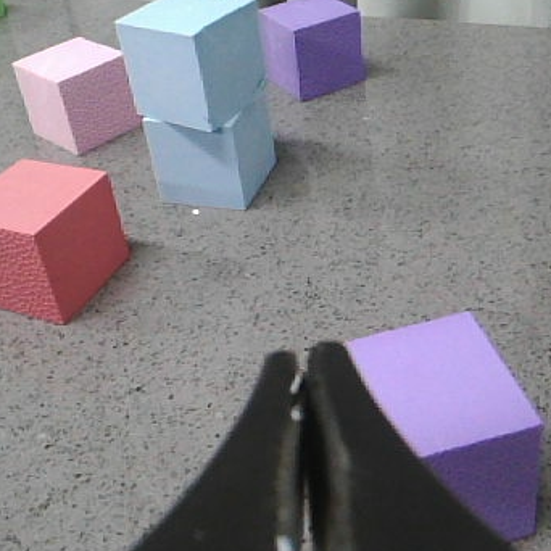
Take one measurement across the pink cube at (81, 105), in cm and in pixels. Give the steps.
Real size ≈ 8.3 cm
Edges: (61, 44), (95, 147)
Apparent size = √((95 − 61)² + (147 − 44)²) = 108 px
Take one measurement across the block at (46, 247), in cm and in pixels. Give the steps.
Real size ≈ 9.3 cm
Edges: (13, 165), (74, 314)
Apparent size = √((74 − 13)² + (314 − 165)²) = 161 px
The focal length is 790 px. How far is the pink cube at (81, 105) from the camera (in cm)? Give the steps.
Depth = focal length × real size ÷ apparent size = 790 × 8.3 ÷ 108 = 60.7 cm
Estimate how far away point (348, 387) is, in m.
0.10
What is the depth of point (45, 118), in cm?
59.1
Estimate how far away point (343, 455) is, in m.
0.08
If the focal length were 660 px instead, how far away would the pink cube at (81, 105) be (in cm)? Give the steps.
Depth = focal length × real size ÷ apparent size = 660 × 8.3 ÷ 108 = 50.7 cm
